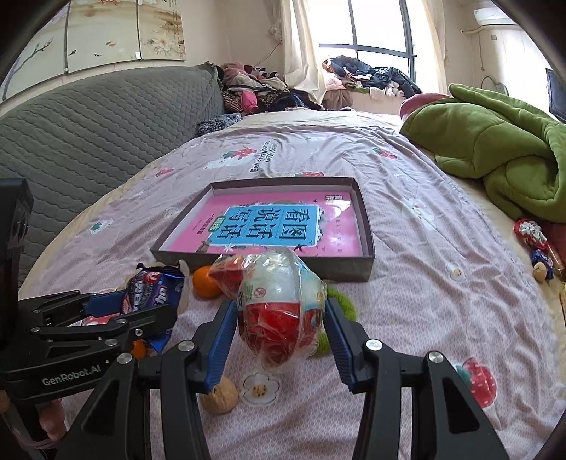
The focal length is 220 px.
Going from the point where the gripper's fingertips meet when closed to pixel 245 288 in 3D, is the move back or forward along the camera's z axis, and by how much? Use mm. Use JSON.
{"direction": "back", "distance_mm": 20}

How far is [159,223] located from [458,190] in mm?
672

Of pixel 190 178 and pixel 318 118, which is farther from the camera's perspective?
pixel 318 118

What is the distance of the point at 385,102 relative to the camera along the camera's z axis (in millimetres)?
2067

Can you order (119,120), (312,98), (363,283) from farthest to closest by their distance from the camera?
(312,98) → (119,120) → (363,283)

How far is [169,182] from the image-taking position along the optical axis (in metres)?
0.555

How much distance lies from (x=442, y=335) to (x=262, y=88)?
216.4 centimetres

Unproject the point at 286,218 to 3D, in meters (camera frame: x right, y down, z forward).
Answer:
(0.009, -0.048, 0.350)

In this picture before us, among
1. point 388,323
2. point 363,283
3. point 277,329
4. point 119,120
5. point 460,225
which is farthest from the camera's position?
point 119,120

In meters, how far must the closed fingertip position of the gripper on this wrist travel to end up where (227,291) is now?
0.093

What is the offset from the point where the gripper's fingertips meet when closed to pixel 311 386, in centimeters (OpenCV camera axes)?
(2.4, 8.0, 2.5)

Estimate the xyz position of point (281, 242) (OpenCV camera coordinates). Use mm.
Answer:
(1, -8, 304)

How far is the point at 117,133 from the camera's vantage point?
0.652 meters

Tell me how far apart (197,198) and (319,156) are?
13.90 inches

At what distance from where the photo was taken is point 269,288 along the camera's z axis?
0.340 ft

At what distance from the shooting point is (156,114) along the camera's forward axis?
86.9 centimetres

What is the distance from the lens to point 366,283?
234 millimetres

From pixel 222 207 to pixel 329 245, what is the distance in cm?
22.8

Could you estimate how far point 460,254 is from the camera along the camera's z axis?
23.3cm

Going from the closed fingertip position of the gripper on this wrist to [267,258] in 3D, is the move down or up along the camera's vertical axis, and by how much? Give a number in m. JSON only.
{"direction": "up", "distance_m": 0.031}

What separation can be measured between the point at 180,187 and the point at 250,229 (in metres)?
0.312

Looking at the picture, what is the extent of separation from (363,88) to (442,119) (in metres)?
2.269

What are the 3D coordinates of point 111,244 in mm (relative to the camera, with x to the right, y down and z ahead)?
(-356, -8, 357)

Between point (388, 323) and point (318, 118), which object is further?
point (318, 118)

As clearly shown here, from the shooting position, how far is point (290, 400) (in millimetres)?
148

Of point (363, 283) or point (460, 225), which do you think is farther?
point (460, 225)

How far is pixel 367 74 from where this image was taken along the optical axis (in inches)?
78.69
